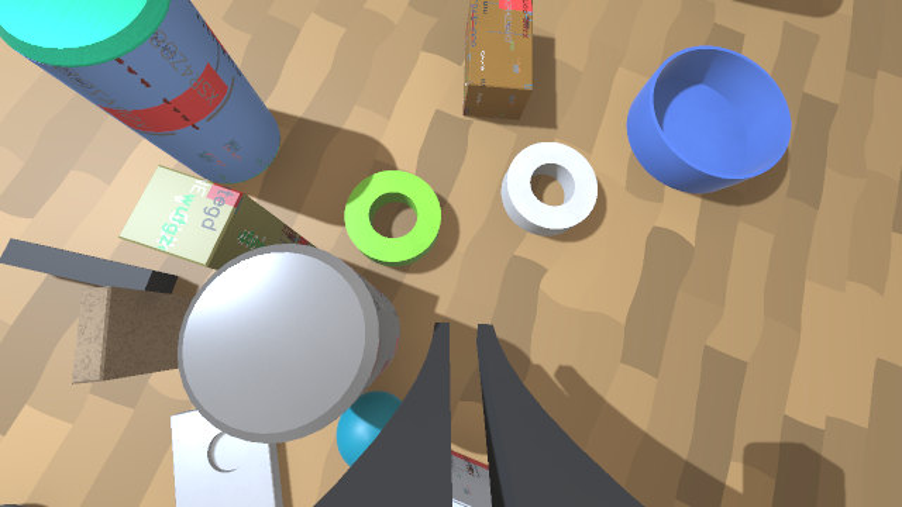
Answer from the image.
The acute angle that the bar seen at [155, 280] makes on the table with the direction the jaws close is 11°.
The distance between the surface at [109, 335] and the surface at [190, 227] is 6.0 cm.
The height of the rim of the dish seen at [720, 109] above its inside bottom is 3.1 cm.
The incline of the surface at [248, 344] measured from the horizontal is 0°.
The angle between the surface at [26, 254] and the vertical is 90°.
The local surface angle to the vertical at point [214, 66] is 0°.
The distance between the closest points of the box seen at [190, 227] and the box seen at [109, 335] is 2.2 cm.
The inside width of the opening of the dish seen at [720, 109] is 10.1 cm.
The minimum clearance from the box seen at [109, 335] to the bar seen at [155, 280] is 2.6 cm.
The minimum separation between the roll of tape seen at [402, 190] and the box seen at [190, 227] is 2.3 cm.
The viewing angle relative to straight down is 12°.
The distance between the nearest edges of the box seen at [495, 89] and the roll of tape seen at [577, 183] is 3.0 cm.
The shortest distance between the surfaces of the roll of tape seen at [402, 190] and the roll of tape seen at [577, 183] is 4.8 cm.
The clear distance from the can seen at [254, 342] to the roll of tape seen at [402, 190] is 1.7 cm.
